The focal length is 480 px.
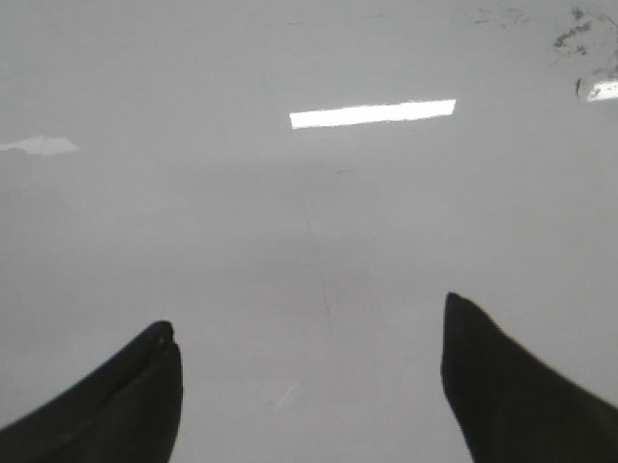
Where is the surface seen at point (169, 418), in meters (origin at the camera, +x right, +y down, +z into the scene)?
(-0.030, 0.041, 0.107)

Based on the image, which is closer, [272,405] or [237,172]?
[237,172]

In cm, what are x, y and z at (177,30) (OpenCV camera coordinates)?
(-8.8, -13.4, 32.0)

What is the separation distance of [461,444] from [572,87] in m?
0.268

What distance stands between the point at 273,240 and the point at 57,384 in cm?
20.5

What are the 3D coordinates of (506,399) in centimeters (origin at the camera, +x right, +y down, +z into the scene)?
(3.4, 2.9, 8.6)

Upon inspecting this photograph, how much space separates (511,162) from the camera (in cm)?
32.9

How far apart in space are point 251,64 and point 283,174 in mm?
76

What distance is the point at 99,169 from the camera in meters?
0.340

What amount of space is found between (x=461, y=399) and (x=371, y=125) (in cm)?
24.6

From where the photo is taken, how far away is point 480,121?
1.064 ft

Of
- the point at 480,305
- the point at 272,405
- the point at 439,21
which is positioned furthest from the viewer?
the point at 272,405

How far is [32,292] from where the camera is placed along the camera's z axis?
362 mm

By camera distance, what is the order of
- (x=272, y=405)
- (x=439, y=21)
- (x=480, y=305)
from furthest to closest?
(x=272, y=405)
(x=480, y=305)
(x=439, y=21)

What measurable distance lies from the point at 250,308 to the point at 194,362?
0.062 metres

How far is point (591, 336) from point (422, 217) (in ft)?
0.487

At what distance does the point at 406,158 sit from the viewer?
33.0cm

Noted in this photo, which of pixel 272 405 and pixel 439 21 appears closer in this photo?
pixel 439 21

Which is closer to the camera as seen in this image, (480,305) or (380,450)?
(480,305)

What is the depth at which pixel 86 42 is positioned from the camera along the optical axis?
0.324 meters

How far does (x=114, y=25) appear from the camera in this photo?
321mm

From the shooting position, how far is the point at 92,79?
0.329 meters

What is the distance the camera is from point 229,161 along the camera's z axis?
0.335 m
